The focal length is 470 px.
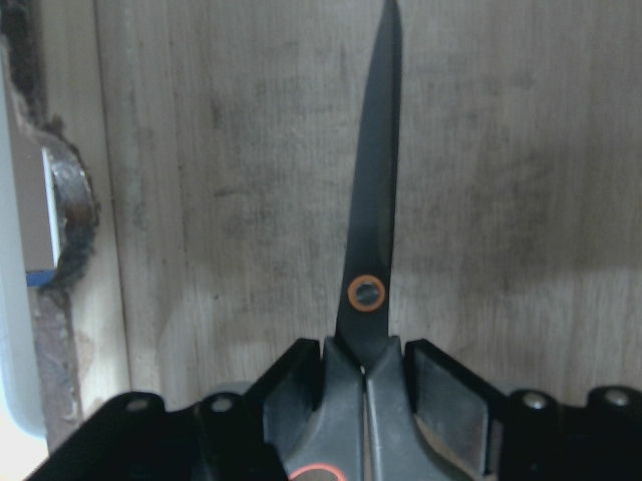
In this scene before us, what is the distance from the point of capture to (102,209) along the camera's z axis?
5.44 inches

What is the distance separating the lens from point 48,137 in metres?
0.12

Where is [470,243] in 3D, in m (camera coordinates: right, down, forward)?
(0.056, 0.002, 0.186)

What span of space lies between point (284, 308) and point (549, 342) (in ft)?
0.36

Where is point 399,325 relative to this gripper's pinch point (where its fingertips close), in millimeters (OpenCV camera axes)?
(17, -4, 31)

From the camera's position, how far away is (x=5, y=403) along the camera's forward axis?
154mm

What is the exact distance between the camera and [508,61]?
17.6cm

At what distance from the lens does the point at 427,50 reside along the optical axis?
17.5cm

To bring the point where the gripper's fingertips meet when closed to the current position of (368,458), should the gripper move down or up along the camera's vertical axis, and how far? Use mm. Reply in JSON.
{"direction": "down", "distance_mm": 30}

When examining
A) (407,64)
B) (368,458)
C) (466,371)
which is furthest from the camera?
(407,64)

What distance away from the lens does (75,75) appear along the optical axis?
126 millimetres

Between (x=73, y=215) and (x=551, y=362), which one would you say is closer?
(x=73, y=215)

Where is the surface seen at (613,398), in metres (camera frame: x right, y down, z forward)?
(0.061, 0.034, 0.100)

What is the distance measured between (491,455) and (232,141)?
0.461ft

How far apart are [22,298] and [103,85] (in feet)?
0.26

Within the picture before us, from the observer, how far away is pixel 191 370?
0.19 m

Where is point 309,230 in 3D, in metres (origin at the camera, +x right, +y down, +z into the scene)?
(-0.008, -0.003, 0.185)

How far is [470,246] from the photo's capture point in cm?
18.6

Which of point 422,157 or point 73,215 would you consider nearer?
point 73,215

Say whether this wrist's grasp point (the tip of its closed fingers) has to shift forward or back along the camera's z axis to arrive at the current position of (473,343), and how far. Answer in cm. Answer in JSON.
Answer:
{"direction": "forward", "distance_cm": 3.3}

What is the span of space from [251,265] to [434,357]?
0.09 meters

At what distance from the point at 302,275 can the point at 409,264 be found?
4.3cm

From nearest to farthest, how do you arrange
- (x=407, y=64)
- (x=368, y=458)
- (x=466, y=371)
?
(x=466, y=371) < (x=368, y=458) < (x=407, y=64)

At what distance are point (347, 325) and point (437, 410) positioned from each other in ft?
0.12

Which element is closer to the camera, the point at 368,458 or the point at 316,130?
the point at 368,458

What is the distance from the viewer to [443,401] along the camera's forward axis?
0.374 ft

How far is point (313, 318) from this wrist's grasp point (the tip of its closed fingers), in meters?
0.04
